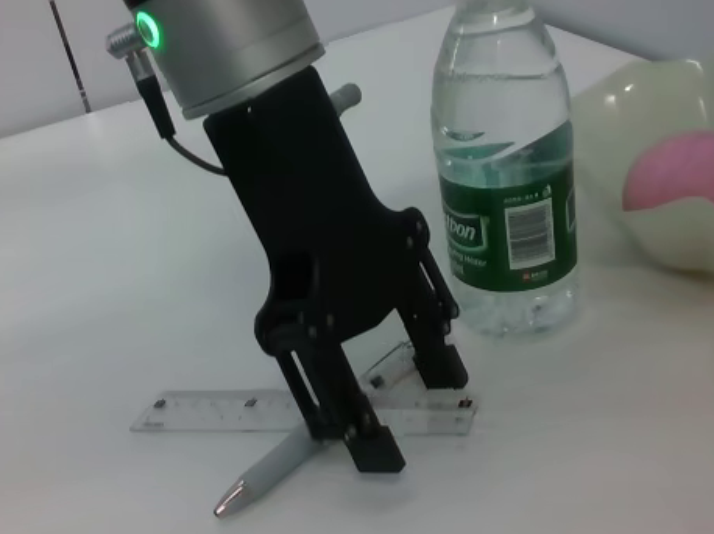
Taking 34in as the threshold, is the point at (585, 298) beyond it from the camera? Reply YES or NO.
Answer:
NO
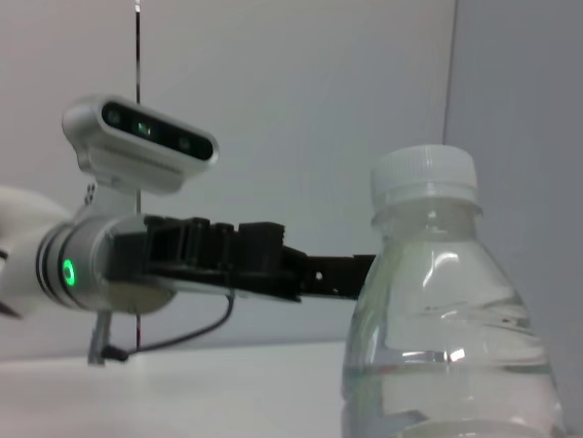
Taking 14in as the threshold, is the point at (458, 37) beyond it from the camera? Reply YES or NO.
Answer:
YES
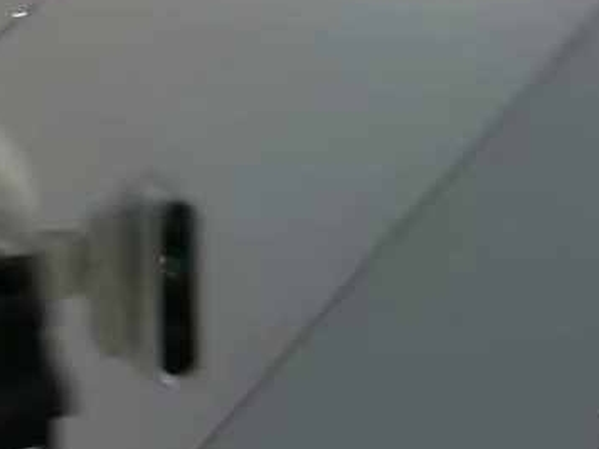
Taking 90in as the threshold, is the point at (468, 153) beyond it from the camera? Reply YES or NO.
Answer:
NO
